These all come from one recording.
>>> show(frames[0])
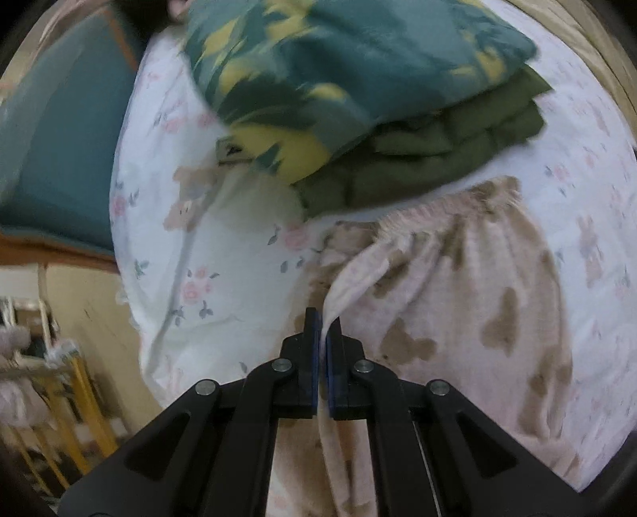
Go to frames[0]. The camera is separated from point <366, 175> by 0.136 metres.
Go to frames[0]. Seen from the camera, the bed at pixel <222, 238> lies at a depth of 0.159 metres.
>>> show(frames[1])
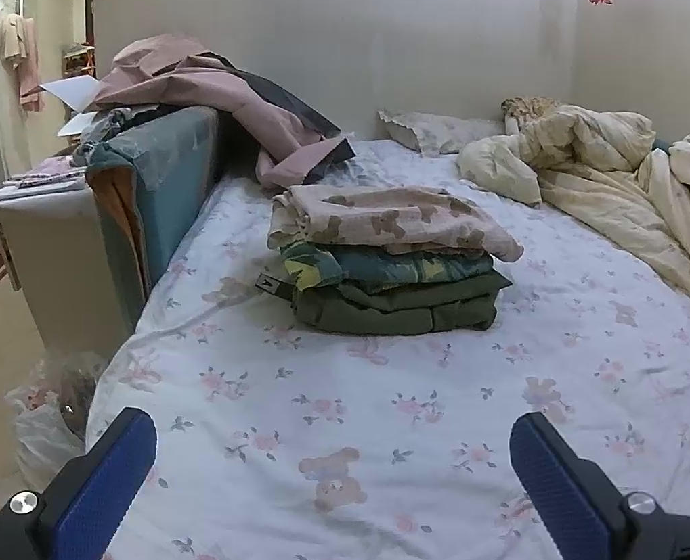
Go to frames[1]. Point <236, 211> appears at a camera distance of 0.704 metres.
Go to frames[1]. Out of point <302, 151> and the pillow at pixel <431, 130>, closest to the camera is point <302, 151>.
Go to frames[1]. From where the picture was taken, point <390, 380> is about 0.398 metres away.
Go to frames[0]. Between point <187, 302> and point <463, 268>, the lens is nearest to point <463, 268>.
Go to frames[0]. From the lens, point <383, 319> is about 0.119 metres away.
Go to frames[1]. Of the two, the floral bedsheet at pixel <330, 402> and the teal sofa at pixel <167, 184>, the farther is the teal sofa.
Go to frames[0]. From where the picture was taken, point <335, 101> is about 0.087 metres away.
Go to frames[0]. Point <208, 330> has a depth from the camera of 0.140 metres.
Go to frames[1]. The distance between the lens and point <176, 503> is 0.249 metres.
